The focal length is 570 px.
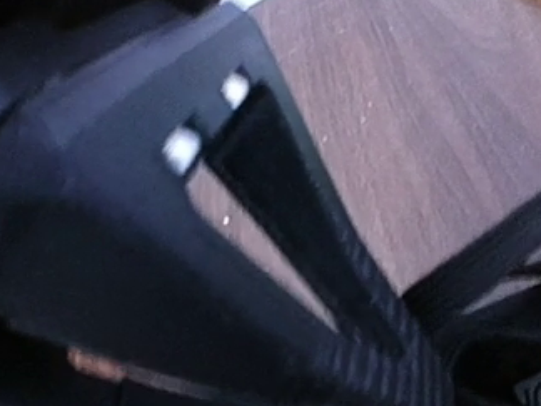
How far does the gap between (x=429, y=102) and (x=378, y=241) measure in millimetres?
70

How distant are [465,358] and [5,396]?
0.270 feet

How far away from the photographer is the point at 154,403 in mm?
80

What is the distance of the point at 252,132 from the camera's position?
93 mm

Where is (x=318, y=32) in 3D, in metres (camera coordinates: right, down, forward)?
(0.026, -0.100, 0.324)

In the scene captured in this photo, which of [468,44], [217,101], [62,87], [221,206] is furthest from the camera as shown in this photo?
[221,206]

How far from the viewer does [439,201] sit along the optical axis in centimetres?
20.3

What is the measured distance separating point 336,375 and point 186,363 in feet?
0.063

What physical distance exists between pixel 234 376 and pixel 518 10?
0.238 meters

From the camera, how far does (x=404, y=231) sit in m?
0.205

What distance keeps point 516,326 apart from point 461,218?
0.090 m

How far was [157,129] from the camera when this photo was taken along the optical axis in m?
0.059

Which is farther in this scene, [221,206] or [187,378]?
[221,206]

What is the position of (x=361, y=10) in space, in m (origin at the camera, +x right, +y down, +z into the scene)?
(0.050, -0.111, 0.312)

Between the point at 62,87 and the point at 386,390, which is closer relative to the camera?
the point at 62,87

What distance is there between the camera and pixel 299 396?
0.068 meters

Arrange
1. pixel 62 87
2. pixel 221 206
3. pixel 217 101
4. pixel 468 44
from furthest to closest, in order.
pixel 221 206
pixel 468 44
pixel 217 101
pixel 62 87

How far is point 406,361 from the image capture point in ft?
0.278

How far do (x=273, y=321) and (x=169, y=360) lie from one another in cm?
1.2

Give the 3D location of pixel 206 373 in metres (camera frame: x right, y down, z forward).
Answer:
(-0.008, 0.019, 0.063)

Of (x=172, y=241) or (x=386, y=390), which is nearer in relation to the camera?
(x=172, y=241)

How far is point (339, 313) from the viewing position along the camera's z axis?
93 mm

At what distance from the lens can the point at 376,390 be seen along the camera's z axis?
0.242 feet
